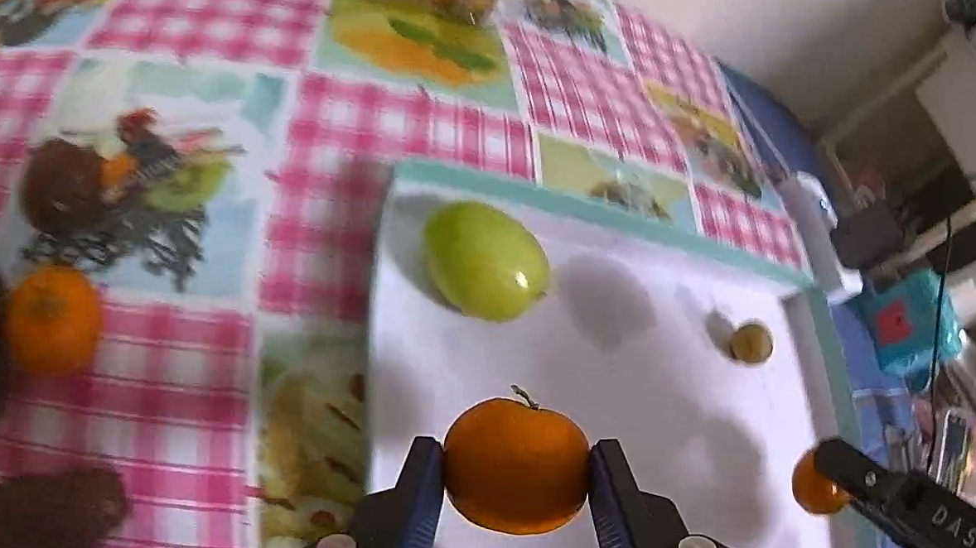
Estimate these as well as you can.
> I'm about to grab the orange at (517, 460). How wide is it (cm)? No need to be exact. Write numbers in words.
four centimetres
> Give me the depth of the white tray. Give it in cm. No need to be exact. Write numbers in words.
twenty-three centimetres
